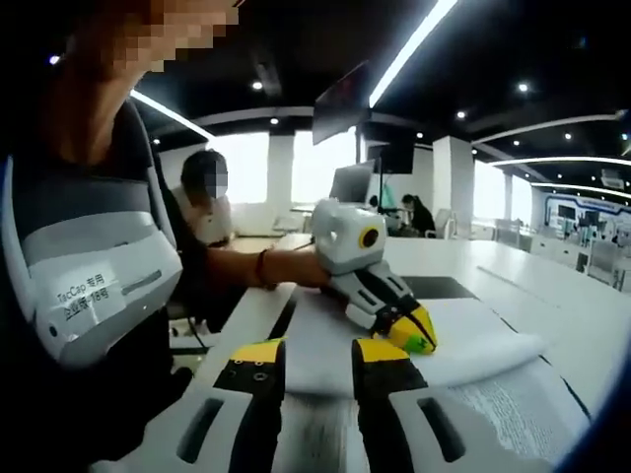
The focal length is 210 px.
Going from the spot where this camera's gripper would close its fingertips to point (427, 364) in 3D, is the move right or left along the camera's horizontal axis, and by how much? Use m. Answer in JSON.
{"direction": "right", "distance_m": 0.092}

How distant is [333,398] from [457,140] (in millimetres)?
5156

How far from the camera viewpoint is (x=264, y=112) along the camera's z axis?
11.683 feet

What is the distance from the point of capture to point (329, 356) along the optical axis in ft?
0.58

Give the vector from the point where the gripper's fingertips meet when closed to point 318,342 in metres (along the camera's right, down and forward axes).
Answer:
(-0.011, 0.047, 0.071)

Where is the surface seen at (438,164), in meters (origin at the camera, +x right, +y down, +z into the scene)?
(2.762, -1.833, 4.012)

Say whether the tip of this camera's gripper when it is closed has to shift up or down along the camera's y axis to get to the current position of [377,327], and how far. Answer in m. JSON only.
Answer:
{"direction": "down", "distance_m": 0.030}

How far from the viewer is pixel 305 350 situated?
185 millimetres

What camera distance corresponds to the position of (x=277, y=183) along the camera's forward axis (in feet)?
15.05

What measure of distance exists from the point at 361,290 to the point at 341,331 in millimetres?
52

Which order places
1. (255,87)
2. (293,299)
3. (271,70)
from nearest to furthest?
(293,299) → (271,70) → (255,87)

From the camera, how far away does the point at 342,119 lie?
0.97m

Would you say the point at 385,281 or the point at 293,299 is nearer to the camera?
the point at 385,281

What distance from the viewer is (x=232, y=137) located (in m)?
4.29

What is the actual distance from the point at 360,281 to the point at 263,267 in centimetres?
15.4

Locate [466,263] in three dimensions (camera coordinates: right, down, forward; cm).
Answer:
(43.2, 5.9, 49.7)

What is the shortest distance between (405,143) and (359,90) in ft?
4.19

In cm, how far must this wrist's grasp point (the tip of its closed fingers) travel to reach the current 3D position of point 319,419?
7.0

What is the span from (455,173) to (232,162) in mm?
5067

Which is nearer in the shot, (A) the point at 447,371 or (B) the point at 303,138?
(A) the point at 447,371

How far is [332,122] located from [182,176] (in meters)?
0.84

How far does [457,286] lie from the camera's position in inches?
13.41

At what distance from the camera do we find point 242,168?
14.652 ft

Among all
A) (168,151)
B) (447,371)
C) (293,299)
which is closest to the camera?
(447,371)

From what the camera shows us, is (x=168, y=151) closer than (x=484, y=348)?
No

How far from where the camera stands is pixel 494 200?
389.4 cm

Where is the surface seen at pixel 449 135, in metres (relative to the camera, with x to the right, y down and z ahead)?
(2.868, -2.374, 3.488)
